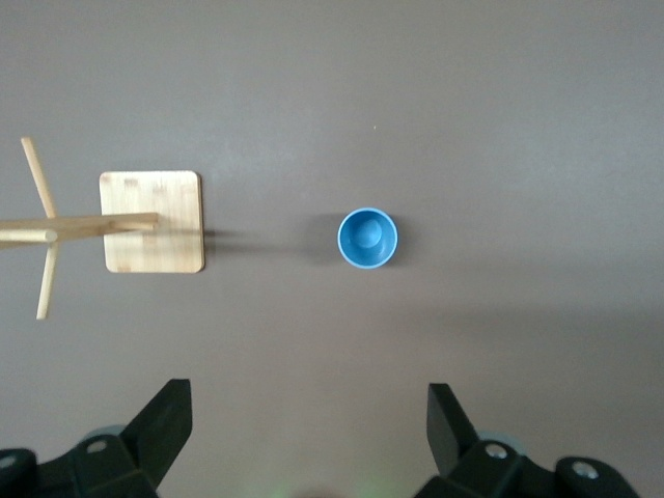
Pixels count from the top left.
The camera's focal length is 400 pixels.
> what is distance of pixel (109, 27) to the camera
I need it in mm. Return JSON.
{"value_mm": 609}
> Where along the depth axis is pixel (370, 222), counting from the camera, in mm? Return JSON.
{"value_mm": 624}
> What is the distance between the camera and pixel (549, 36), in mm? Return JSON.
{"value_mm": 582}
> What distance separates pixel (215, 469) from the camera, in mm? Return JSON.
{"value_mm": 700}
